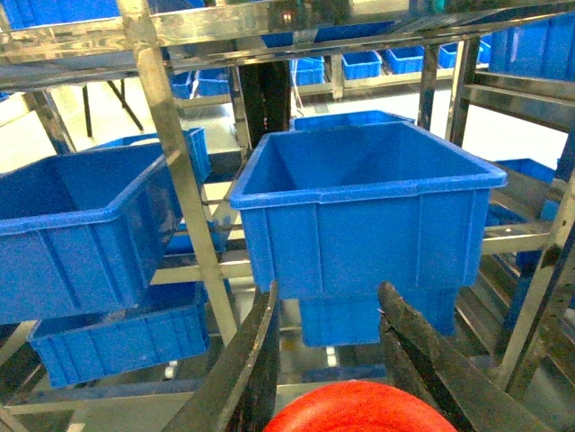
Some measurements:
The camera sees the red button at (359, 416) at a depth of 65 millimeters.
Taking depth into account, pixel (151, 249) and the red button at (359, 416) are 637 millimeters apart.
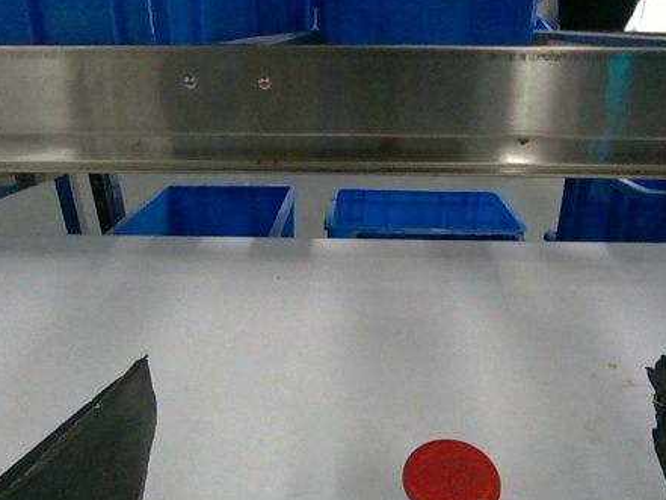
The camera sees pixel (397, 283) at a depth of 499 millimeters.
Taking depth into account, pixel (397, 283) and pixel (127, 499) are 418 millimeters apart.
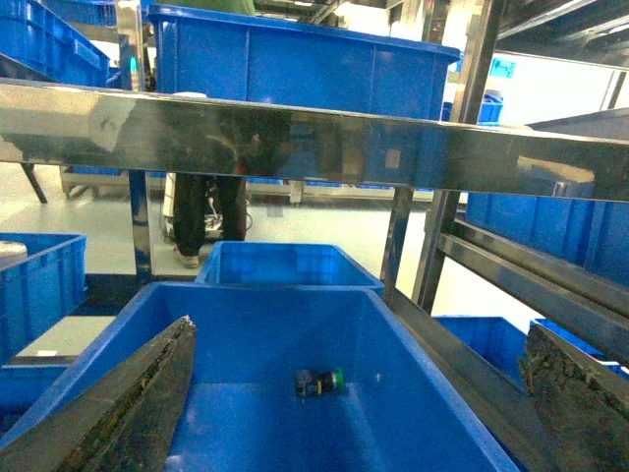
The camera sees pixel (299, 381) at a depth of 623 millimeters.
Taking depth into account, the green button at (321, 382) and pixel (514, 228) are 607 millimeters apart.
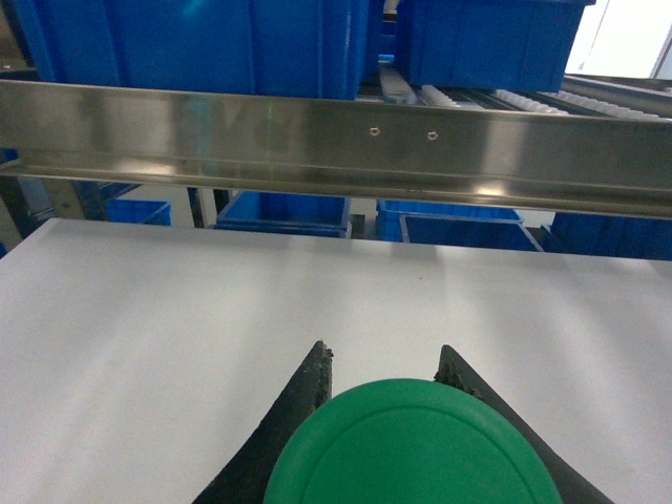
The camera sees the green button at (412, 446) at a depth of 60 millimeters.
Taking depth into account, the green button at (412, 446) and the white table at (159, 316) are 416 millimeters apart.
